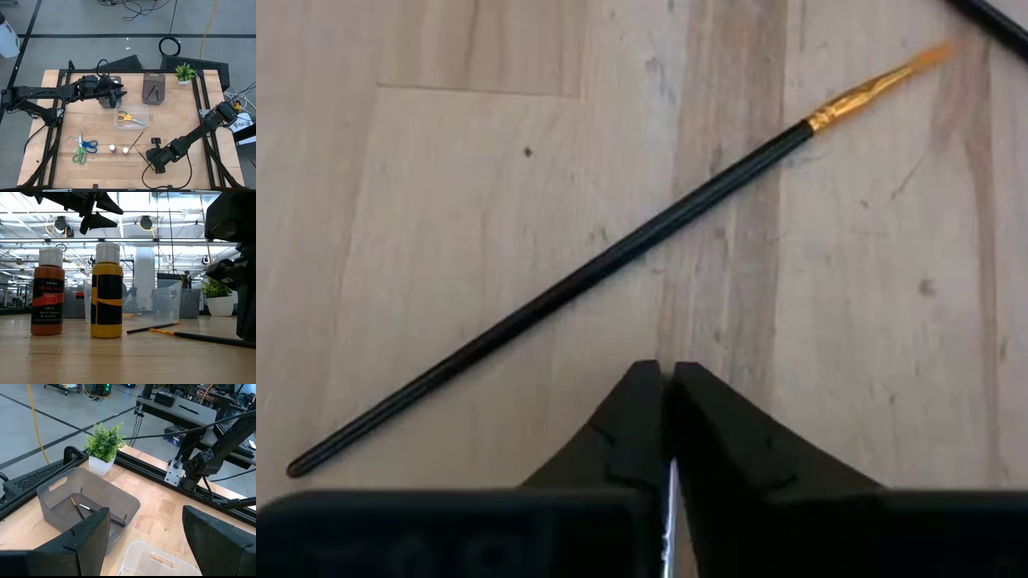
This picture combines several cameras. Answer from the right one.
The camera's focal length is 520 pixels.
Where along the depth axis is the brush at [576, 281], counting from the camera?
about 11.0 centimeters
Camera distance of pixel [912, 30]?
about 12.3 centimeters
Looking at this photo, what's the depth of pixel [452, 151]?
about 11.4 centimeters
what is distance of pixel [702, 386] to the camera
about 9.0 centimeters
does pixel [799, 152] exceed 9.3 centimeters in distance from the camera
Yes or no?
yes
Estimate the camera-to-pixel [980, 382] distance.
about 11.1 centimeters
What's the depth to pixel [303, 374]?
about 10.5 centimeters
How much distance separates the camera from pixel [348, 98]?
about 11.5 centimeters
